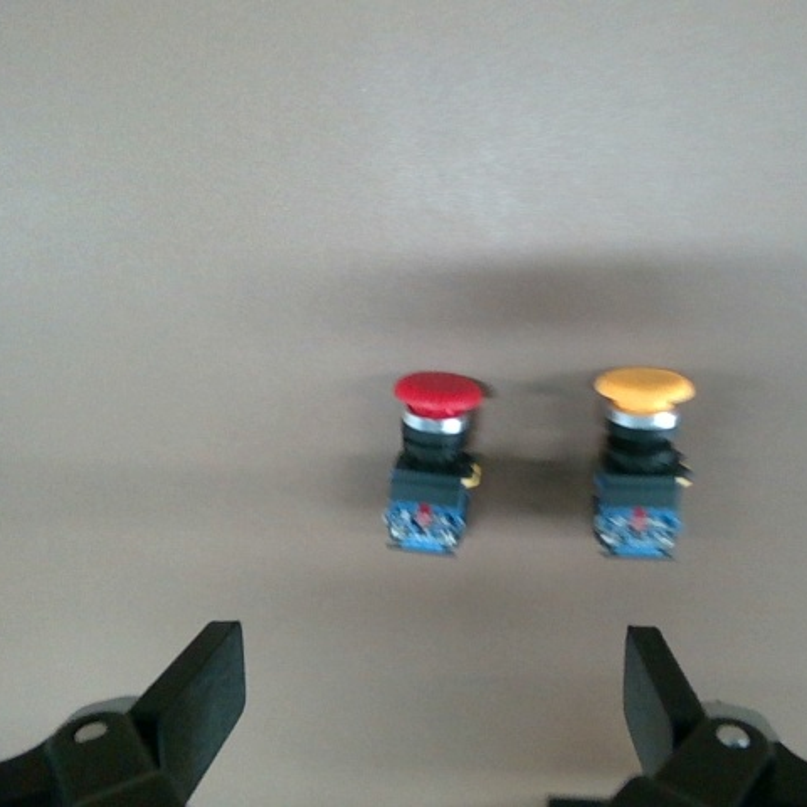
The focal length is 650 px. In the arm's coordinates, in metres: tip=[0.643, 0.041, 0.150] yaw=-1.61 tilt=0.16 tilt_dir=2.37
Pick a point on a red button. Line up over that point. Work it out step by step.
Red button: at (439, 454)
Going straight down, the gripper lands at: (491, 456)
Gap right in the picture: about -0.020 m
Gap up in the picture: about 0.009 m
Picture right, in the arm's axes = (cos(yaw), sin(yaw)) = (cos(-1.61), sin(-1.61)) = (-0.039, -0.999)
Picture up, in the arm's axes = (-sin(yaw), cos(yaw)) = (0.999, -0.039)
Move = gap right * picture right + gap up * picture up = -0.020 * (-0.039, -0.999) + 0.009 * (0.999, -0.039) = (0.010, 0.020) m
New position = tip + move = (0.643, 0.041) + (0.010, 0.020) = (0.653, 0.061) m
Distance to move = sqrt(0.010^2 + 0.020^2) = 0.022 m
Lined up already (within 0.02 m)? 0.022 >= 0.02, so no
